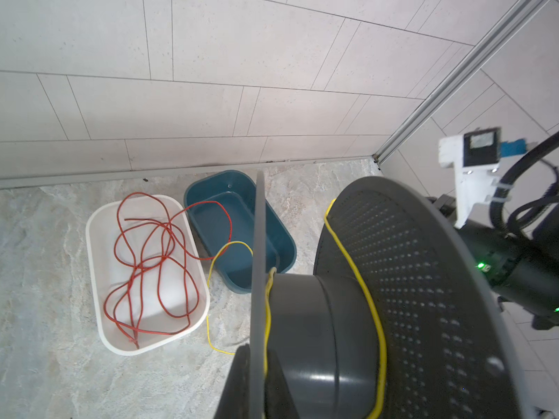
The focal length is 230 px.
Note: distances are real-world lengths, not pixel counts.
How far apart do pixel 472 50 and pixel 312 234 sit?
0.559m

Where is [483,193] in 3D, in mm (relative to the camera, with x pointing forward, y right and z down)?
(270, 206, -14)

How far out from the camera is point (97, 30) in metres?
0.313

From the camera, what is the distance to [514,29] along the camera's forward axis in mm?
600

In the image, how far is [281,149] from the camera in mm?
685

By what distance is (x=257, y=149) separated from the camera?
641 mm

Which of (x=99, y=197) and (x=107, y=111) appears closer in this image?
(x=107, y=111)

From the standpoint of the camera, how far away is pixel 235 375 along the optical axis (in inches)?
2.83

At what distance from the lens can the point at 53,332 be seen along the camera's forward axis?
1.037 ft

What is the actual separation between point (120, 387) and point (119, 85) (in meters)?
0.458

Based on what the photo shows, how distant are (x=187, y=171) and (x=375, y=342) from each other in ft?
1.769

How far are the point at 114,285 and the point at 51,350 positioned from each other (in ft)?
0.382

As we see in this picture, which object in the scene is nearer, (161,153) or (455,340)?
(455,340)

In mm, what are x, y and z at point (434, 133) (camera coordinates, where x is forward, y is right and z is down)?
(755, 442, -202)

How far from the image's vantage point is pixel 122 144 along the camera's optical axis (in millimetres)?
464

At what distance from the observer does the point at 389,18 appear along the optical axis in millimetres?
490

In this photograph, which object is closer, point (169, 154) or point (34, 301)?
point (34, 301)

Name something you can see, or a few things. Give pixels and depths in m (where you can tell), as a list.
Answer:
- white tray (91,261): 0.329 m
- yellow cable (372,315)
- blue tub (212,232): 0.497 m
- tangled red cable (151,261)
